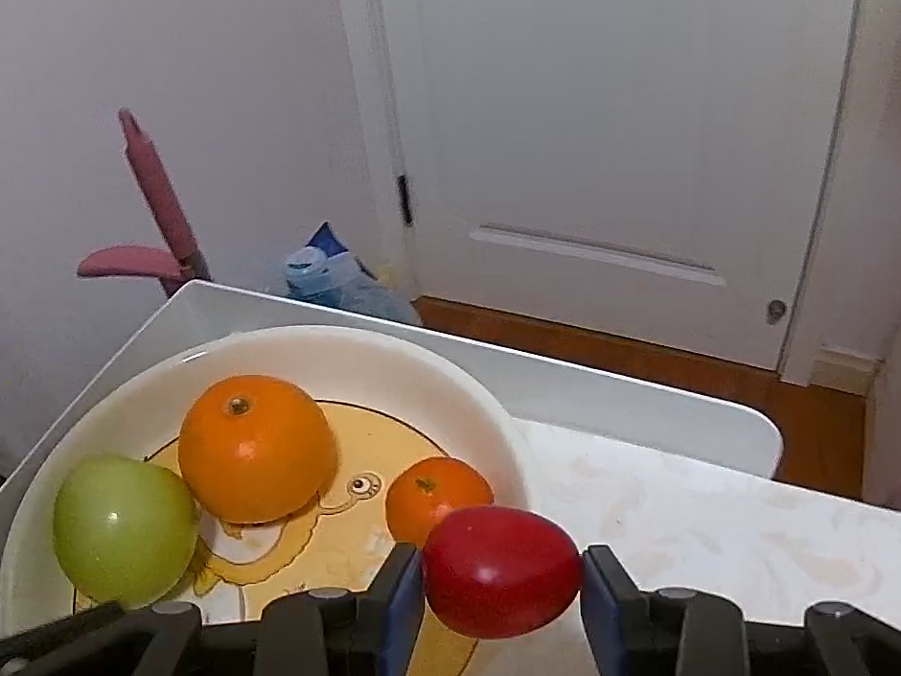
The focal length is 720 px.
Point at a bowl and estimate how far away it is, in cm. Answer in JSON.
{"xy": [399, 406], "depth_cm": 28.9}
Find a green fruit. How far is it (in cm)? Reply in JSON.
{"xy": [127, 519], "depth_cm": 20.9}
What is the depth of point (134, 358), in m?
0.29
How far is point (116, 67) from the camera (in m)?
0.71
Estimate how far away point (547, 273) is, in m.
1.39
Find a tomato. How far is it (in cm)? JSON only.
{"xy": [499, 571], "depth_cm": 12.9}
